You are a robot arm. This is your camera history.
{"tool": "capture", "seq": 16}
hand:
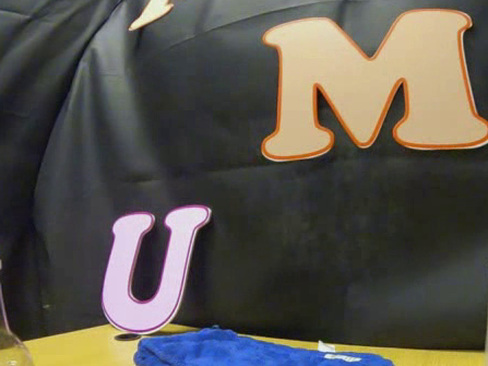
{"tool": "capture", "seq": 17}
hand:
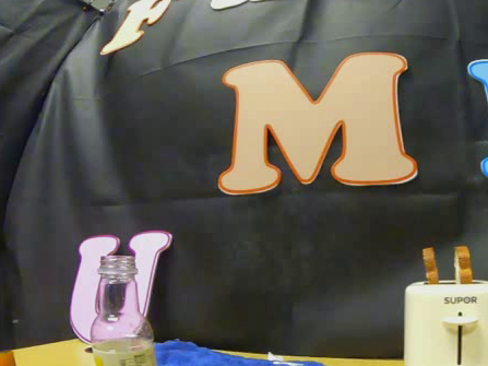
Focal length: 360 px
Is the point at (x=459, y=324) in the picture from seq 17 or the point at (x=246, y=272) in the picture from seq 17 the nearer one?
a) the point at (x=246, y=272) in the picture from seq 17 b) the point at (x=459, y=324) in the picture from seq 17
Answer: b
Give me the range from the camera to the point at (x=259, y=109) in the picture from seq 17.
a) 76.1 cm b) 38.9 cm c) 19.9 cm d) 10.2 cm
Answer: a
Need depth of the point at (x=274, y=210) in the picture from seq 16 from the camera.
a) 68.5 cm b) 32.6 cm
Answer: a
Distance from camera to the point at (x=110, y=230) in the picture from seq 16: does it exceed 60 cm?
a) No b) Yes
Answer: b
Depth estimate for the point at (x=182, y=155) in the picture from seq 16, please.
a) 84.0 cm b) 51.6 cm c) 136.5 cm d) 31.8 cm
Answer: a
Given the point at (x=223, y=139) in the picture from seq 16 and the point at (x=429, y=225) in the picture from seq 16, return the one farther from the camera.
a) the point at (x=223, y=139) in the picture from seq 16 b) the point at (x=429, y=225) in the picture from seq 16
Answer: a
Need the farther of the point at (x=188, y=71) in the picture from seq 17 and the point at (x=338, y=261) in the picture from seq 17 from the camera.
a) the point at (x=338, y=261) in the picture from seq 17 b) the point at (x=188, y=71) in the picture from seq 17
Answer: b
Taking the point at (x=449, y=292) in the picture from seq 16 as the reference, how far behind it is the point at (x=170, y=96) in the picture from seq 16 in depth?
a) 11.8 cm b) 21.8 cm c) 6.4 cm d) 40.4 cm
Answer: d
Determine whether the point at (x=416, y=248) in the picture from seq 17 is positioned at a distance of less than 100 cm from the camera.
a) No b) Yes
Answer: b
